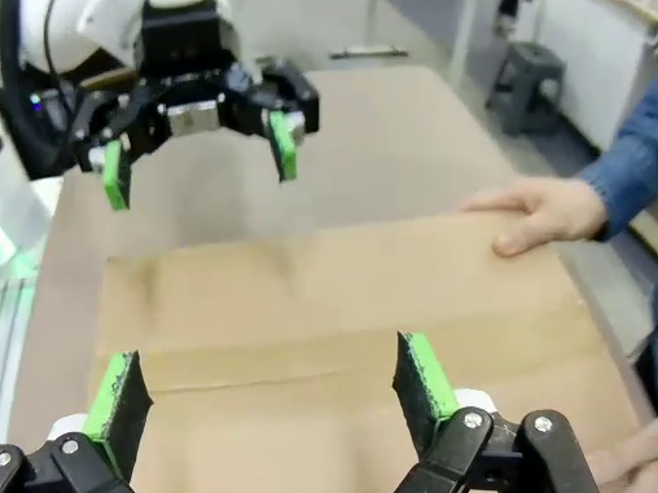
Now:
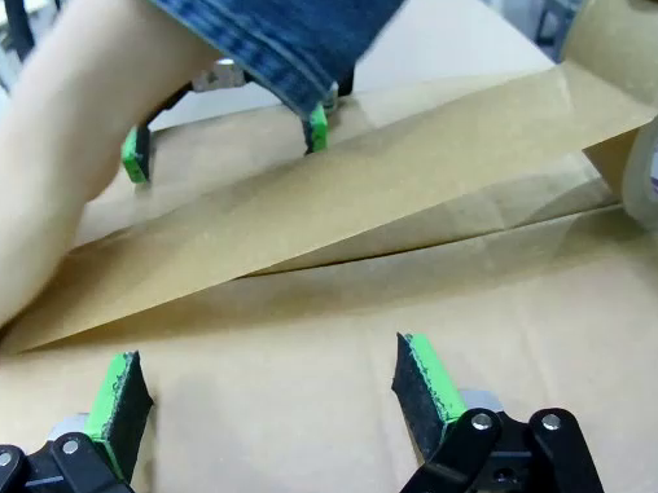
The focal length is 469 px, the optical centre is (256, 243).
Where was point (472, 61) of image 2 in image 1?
[434, 155]
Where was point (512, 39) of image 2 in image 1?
[472, 130]
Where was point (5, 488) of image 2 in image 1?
on the gripper
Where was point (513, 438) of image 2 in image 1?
on the gripper
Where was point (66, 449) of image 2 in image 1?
on the gripper
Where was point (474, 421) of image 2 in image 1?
on the gripper
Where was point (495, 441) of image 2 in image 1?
on the gripper
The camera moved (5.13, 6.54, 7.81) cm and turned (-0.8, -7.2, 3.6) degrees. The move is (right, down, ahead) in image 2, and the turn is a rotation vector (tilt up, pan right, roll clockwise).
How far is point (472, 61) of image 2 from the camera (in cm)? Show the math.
Match in image 1: (434, 155)
Lens distortion: too large to triangulate
Estimated depth ≈ 46.3 cm
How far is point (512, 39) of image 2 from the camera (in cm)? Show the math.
Match in image 1: (472, 130)
Lens distortion: too large to triangulate
Estimated depth ≈ 49.9 cm
